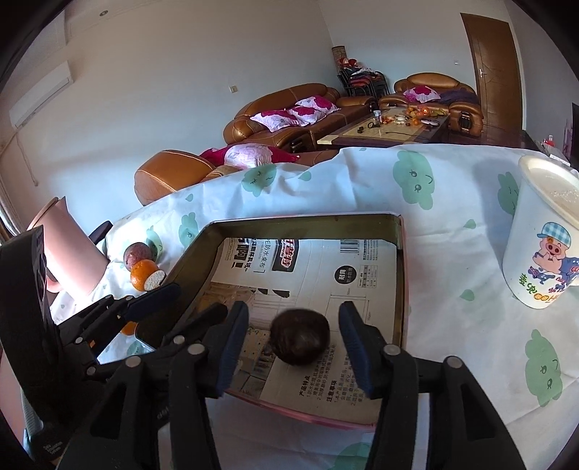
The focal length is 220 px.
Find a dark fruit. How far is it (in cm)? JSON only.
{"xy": [300, 342], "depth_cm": 13.6}
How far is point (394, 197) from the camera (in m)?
0.20
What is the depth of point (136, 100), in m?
1.47
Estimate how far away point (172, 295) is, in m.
0.17
